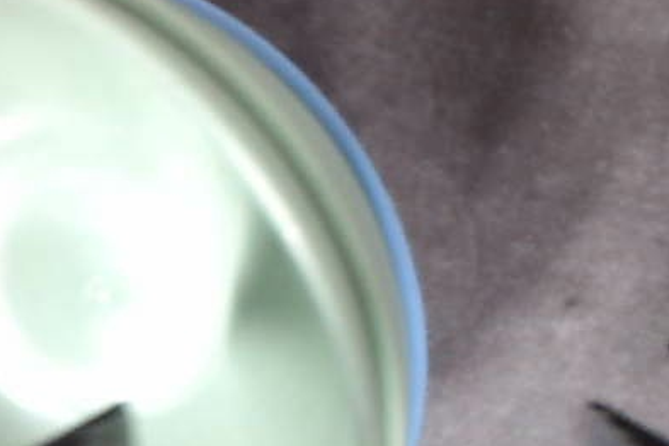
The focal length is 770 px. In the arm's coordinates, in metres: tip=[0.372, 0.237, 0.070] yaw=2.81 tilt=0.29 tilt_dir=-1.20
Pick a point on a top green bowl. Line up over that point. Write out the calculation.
Top green bowl: at (60, 259)
Spot straight below the gripper: (369, 405)
Offset right in the image ≈ -0.073 m
Offset up in the image ≈ 0.022 m
Image right, in the arm's axes = (cos(yaw), sin(yaw)) = (cos(2.81), sin(2.81)) = (-0.946, 0.326)
Image up, in the arm's axes = (-sin(yaw), cos(yaw)) = (-0.326, -0.946)
Move = offset right × image right + offset up × image up = -0.073 × (-0.946, 0.326) + 0.022 × (-0.326, -0.946) = (0.062, -0.045) m
Target = tip + move = (0.372, 0.237) + (0.062, -0.045) = (0.434, 0.192) m
Distance to move = √(0.062² + (-0.045)²) = 0.077 m
Lined up to begin with (within 0.02 m)? 0.077 ≥ 0.02, so no
